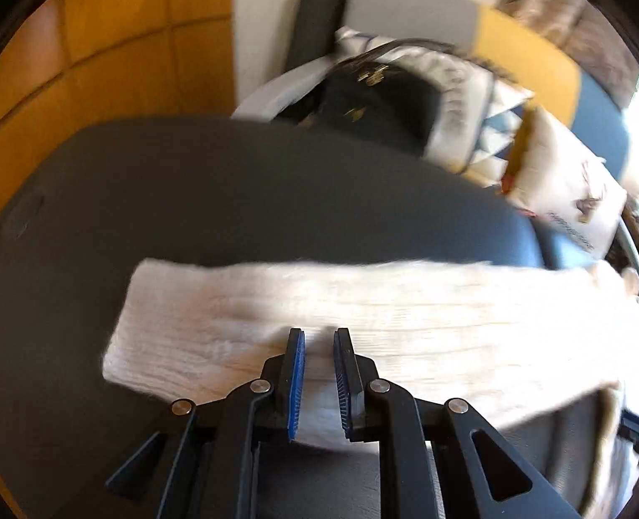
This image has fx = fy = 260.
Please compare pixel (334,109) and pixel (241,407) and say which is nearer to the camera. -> Pixel (241,407)
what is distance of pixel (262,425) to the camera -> 66 millimetres
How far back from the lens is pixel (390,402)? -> 68 millimetres
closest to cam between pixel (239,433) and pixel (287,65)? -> Pixel (239,433)
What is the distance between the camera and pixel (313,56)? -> 596 millimetres
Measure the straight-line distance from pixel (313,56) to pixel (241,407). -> 843 millimetres
